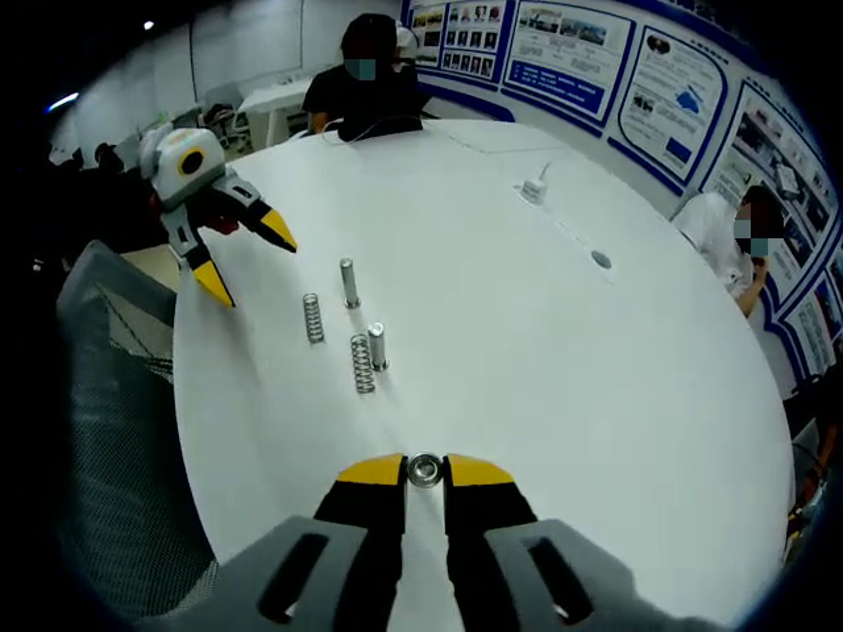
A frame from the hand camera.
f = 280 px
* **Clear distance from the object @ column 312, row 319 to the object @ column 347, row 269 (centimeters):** 2.7
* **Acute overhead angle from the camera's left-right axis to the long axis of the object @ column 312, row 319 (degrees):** 71
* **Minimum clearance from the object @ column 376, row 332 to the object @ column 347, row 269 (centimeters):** 6.4
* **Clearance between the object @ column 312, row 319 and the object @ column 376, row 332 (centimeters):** 5.5
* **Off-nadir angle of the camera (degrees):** 36
